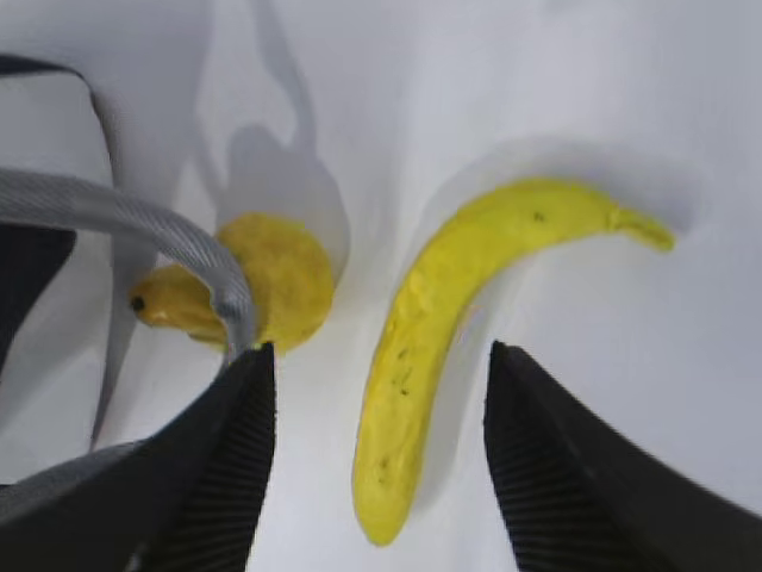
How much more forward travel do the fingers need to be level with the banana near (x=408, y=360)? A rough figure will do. 14 centimetres or so.
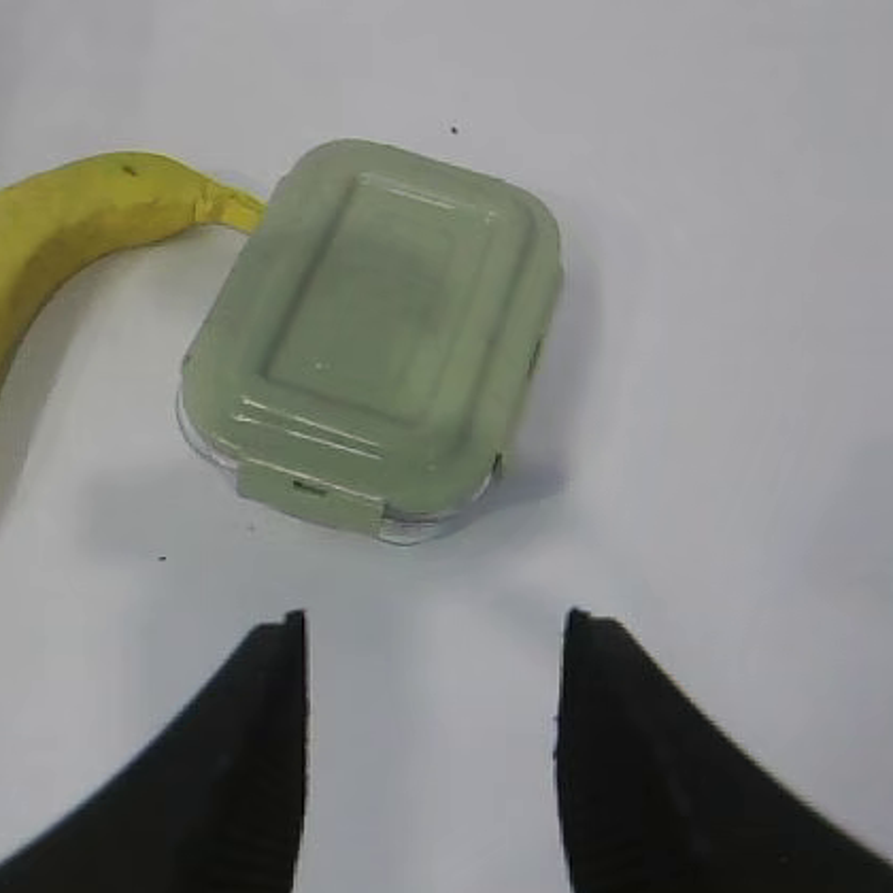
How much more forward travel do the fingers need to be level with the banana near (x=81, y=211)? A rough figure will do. 28 centimetres or so.
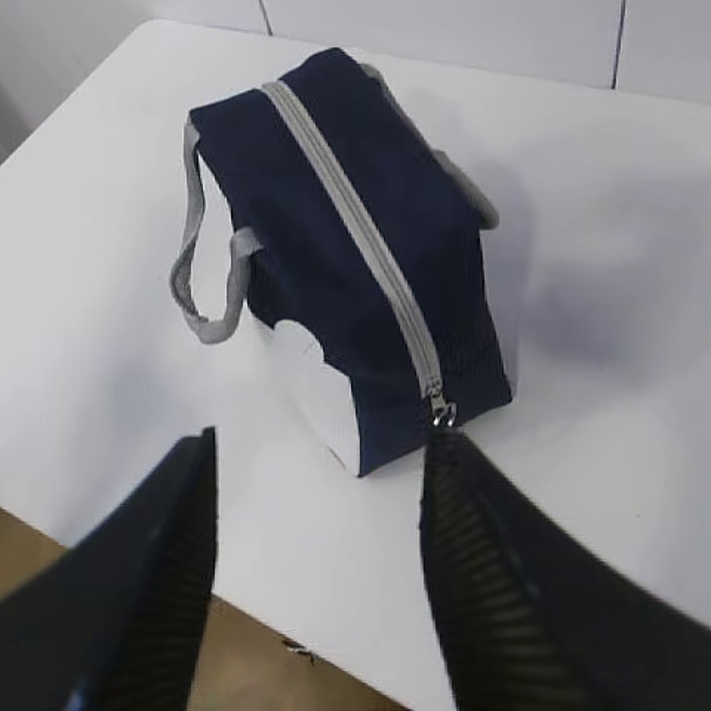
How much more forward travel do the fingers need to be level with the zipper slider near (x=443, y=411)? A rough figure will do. 30 centimetres or so.
